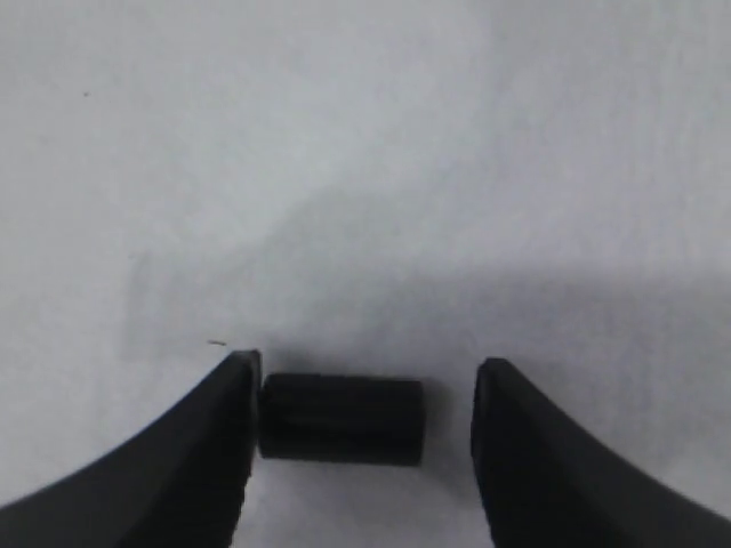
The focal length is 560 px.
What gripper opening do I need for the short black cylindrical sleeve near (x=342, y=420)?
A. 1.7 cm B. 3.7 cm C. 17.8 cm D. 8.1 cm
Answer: A
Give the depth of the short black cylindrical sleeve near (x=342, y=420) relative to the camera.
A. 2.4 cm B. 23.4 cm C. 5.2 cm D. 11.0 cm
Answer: D
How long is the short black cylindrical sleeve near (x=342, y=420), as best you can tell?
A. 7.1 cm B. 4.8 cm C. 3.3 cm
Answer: C
